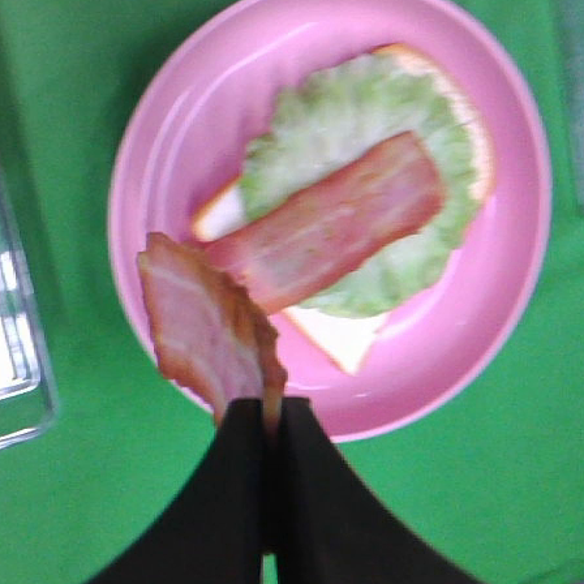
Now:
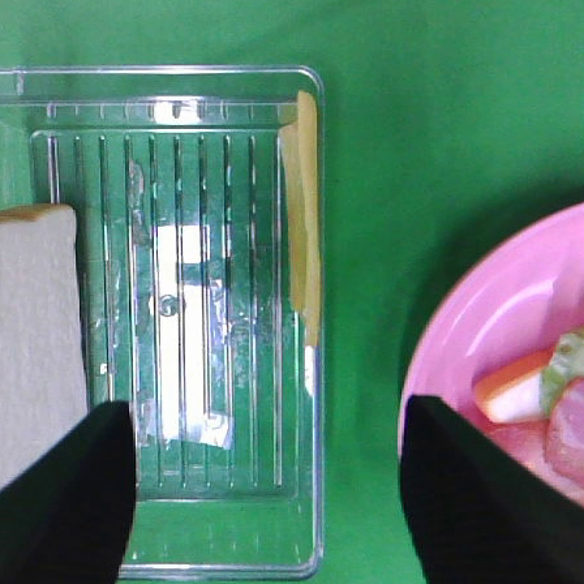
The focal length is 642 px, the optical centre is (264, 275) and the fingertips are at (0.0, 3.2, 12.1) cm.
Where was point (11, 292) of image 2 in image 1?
out of view
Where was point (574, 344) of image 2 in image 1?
[260, 149]
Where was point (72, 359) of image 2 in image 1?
out of view
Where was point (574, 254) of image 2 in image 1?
[251, 56]
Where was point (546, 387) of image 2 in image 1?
[246, 194]
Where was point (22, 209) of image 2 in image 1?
out of view
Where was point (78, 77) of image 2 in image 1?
out of view
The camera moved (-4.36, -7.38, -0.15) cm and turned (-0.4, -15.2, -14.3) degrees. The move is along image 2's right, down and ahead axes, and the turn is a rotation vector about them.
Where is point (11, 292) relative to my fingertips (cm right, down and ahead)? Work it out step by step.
In image 1: out of view, so can't triangulate
Depth by eye ≈ 22.7 cm
Right of the camera = (x − centre x) × depth ÷ focal length = (11 − 264) × 22.7 ÷ 642 = -8.9 cm
Down from the camera = (y − centre y) × depth ÷ focal length = (292 − 275) × 22.7 ÷ 642 = 0.6 cm
From the fingertips = (right, down, depth) − fingertips = (-8.9, 0.6, 22.7) − (0.0, 3.2, 12.1) = (-8.9, -2.6, 10.6) cm
Is that point where the fingertips would close? no
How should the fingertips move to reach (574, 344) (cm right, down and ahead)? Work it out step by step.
In image 1: (260, 149)
Lens distortion: small
With the camera's turn undone = (260, 149) rotated by (0.4, 15.2, 14.3) degrees = (466, 164)
Disparity in y = 164 − 344 = -180 px
Pixels from centre = 164 − 275 = -111 px
Depth = (focal length × move down − pixels from centre × move ahead) ÷ disparity = (642 × (-7.38) − (-111) × (-0.15)) ÷ (-180) = (-4737.96 − 16.65) ÷ (-180) = -4754.61 ÷ (-180) = 26.4 cm
Right of the camera ≈ 12.6 cm
Down from the camera ≈ 2.8 cm
From the fingertips = (right, down, depth) − fingertips = (12.6, 2.8, 26.4) − (0.0, 3.2, 12.1) = (12.6, -0.4, 14.3) cm
Is that point where the fingertips would close? no
